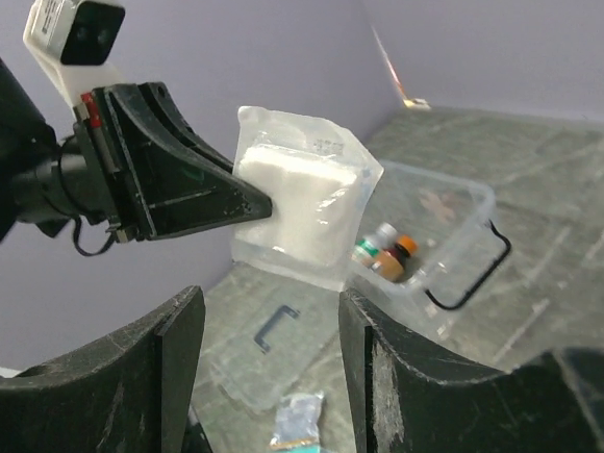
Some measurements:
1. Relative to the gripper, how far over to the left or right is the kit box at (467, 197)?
Just about 21.9 cm right.
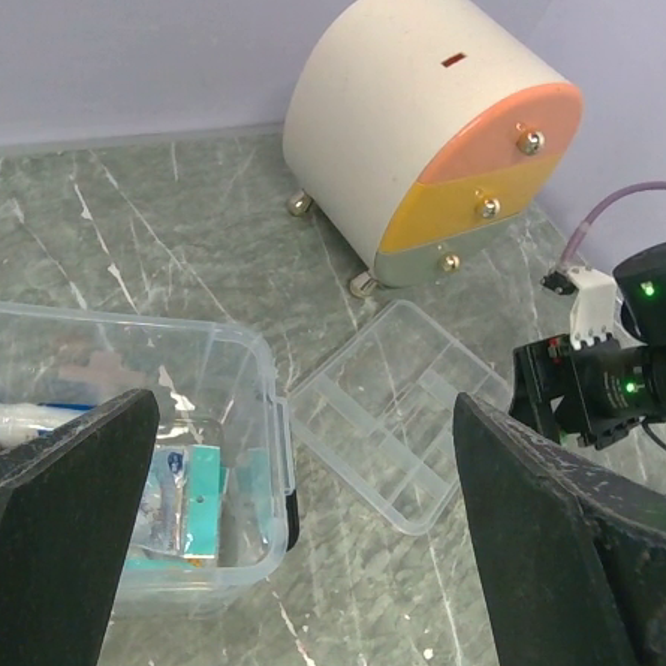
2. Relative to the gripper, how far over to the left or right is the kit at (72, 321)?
Just about 16.1 cm left.
